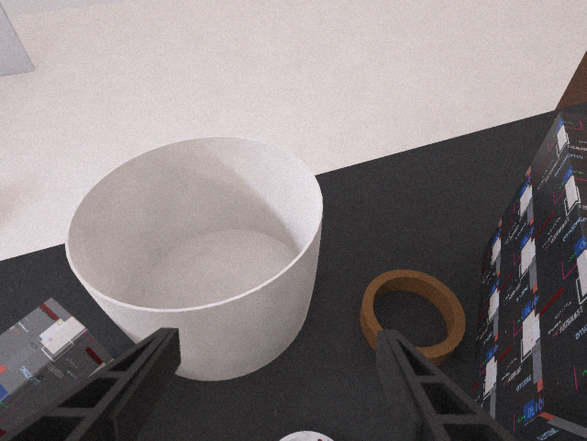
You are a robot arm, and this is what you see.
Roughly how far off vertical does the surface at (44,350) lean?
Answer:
90 deg
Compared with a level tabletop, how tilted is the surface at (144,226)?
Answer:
85 deg
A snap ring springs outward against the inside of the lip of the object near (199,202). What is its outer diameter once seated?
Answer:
19.9 centimeters
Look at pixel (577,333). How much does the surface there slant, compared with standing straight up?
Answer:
0 deg
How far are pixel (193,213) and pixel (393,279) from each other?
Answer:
23.8 centimeters
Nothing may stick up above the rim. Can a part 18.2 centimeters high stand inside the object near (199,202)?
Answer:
nope
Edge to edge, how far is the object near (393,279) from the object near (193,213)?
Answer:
5.0 centimeters
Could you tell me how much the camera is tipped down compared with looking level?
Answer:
45 deg
